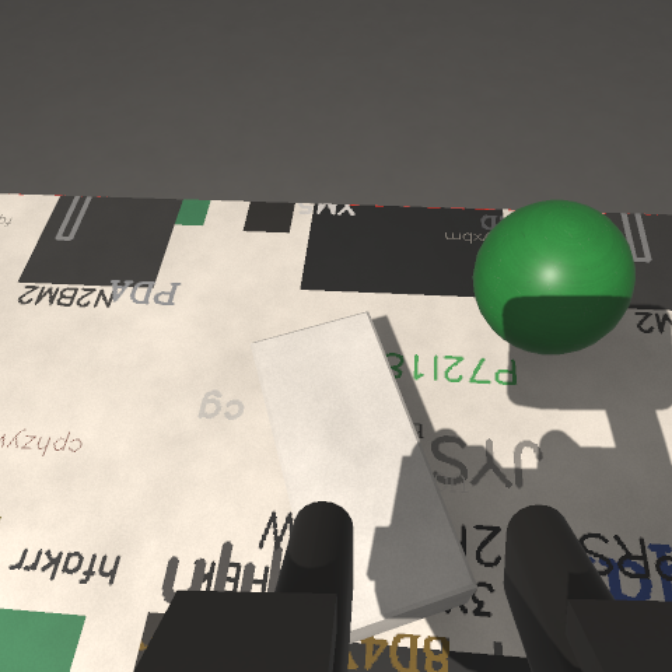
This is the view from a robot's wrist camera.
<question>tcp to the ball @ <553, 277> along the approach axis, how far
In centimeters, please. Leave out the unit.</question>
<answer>12.7</answer>
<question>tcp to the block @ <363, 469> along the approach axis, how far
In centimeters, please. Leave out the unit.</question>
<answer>9.9</answer>
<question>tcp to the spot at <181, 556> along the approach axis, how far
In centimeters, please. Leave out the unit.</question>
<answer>10.6</answer>
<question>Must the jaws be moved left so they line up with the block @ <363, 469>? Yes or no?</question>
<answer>yes</answer>
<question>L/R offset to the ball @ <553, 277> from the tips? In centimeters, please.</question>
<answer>right by 5.7</answer>
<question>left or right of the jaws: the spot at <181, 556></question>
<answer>left</answer>
